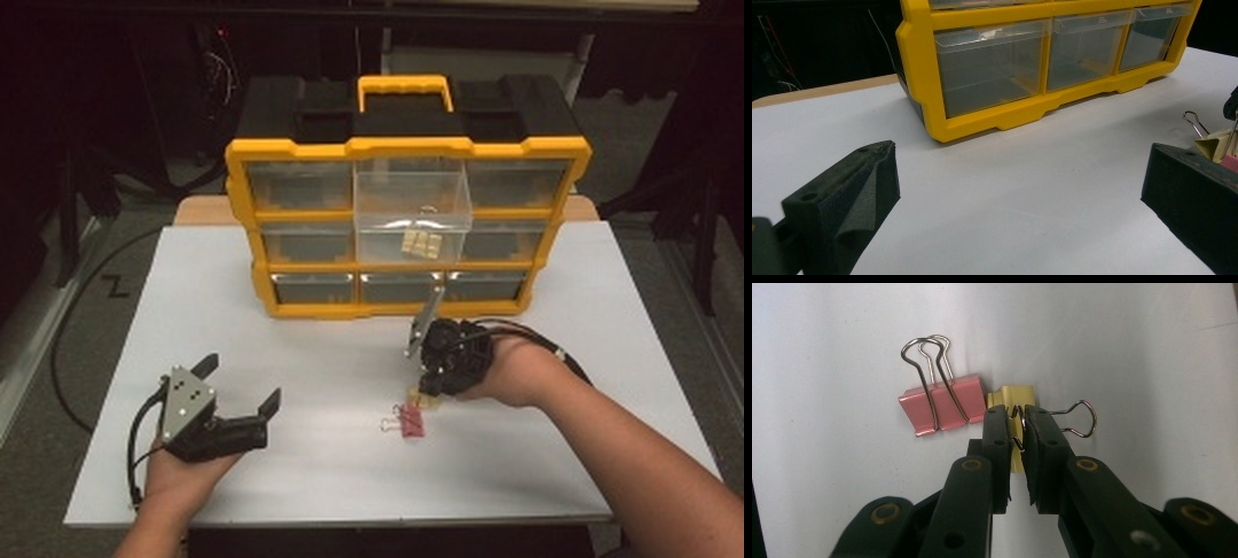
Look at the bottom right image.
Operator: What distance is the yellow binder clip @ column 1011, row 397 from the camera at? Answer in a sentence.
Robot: The yellow binder clip @ column 1011, row 397 has a depth from the camera of 4.7 in.
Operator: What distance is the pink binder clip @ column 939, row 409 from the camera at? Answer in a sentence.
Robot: The pink binder clip @ column 939, row 409 has a depth from the camera of 5.1 in.
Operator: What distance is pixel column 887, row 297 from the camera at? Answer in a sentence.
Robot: Pixel column 887, row 297 has a depth from the camera of 5.6 in.
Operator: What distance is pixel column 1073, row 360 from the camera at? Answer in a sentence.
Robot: Pixel column 1073, row 360 has a depth from the camera of 5.7 in.
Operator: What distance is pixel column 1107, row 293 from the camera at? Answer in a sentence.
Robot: Pixel column 1107, row 293 has a depth from the camera of 5.6 in.
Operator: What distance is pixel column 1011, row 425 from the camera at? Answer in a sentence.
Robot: Pixel column 1011, row 425 has a depth from the camera of 4.5 in.
